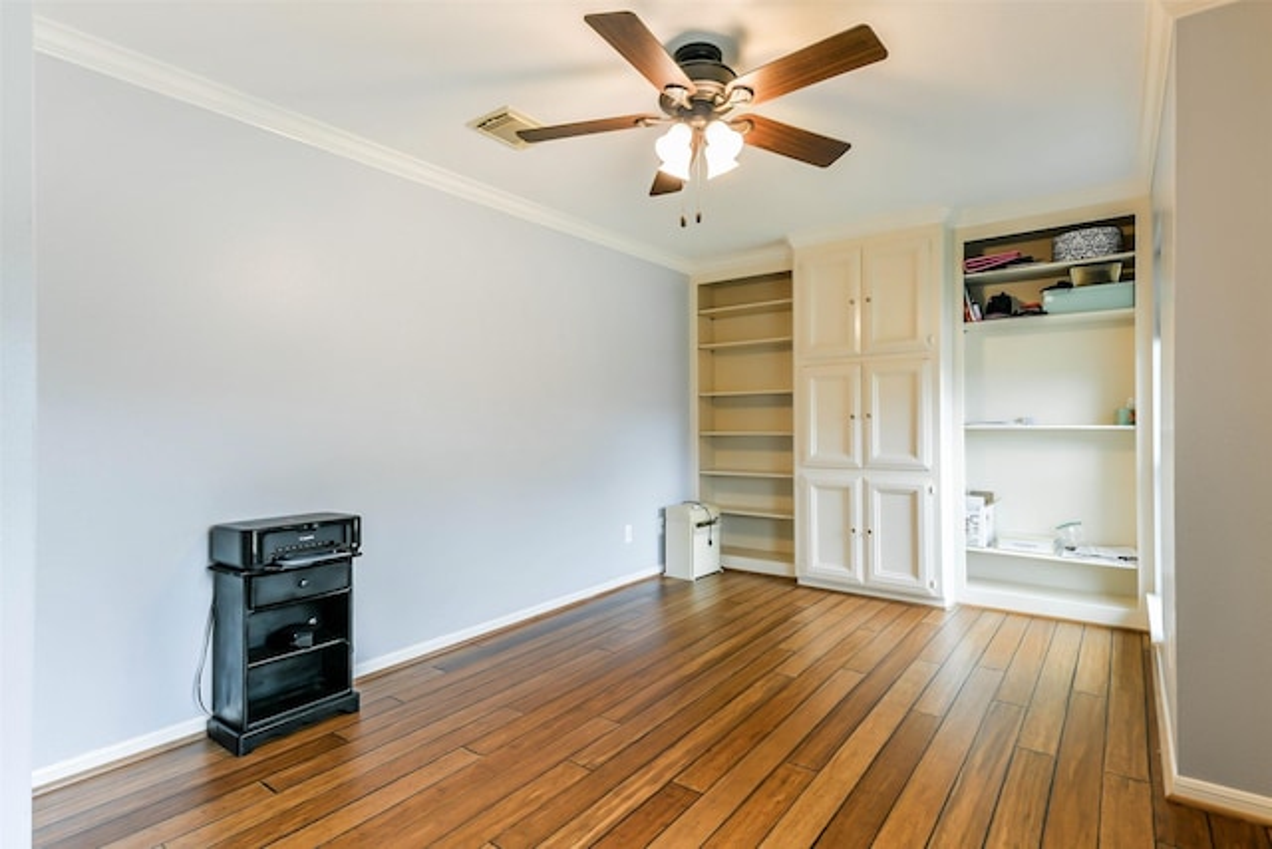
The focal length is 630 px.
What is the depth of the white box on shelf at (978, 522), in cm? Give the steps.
Edges: (980, 490), (980, 548)
Physical size: about 36.9 cm
Size in pixels = 548 - 490 = 58 px
Depth = focal length * physical size / size in pixels = 630 * 36.9 / 58 = 400.8 cm
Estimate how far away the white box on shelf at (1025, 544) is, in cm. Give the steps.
Edges: (995, 540), (1056, 546)
Physical size: about 38.5 cm
Size in pixels = sqrt((1056 - 995)^2 + (546 - 540)^2) = 61 px
Depth = focal length * physical size / size in pixels = 630 * 38.5 / 61 = 397.6 cm
